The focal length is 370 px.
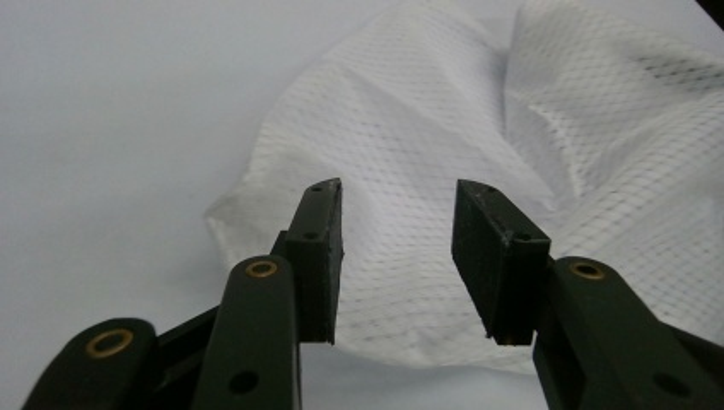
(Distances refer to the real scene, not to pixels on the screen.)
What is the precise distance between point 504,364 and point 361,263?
0.084 m

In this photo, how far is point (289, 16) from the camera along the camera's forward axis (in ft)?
0.804

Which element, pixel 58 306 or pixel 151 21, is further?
pixel 151 21

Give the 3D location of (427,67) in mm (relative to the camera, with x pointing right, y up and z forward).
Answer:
(46, 93, 250)

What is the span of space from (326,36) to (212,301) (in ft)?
0.603

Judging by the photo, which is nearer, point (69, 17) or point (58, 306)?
point (58, 306)

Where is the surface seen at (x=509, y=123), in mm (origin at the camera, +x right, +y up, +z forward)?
(104, 56, 256)

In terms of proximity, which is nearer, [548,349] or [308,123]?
[548,349]

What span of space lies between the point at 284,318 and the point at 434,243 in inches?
5.85

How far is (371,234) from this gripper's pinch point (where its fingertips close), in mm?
79

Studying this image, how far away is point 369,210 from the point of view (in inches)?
7.69

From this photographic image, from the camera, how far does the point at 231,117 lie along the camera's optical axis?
0.647 ft

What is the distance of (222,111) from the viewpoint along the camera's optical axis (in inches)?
7.74

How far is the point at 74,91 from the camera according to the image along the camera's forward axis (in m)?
0.174

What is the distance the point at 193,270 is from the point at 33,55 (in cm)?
13.2

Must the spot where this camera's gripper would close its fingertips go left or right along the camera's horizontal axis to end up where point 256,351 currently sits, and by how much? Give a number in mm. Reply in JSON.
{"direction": "left", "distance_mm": 26}

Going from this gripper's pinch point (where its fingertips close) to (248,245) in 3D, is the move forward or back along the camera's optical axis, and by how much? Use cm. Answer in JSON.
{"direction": "forward", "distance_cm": 5.4}

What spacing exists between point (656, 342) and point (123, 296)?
166 mm

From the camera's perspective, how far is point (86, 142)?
0.166 meters

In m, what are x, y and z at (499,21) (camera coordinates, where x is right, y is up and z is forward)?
(0.123, 0.162, 0.324)

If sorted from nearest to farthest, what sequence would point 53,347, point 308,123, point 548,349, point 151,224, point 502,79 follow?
point 548,349
point 53,347
point 151,224
point 308,123
point 502,79

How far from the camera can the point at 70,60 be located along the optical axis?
0.593 ft

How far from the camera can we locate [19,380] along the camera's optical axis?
0.414 feet

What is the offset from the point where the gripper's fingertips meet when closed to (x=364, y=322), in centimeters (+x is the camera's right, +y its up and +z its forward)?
(-0.9, -4.7, 5.6)

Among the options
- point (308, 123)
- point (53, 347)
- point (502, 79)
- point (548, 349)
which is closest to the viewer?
point (548, 349)

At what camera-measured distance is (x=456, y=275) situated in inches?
7.60

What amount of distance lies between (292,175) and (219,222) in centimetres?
4.2
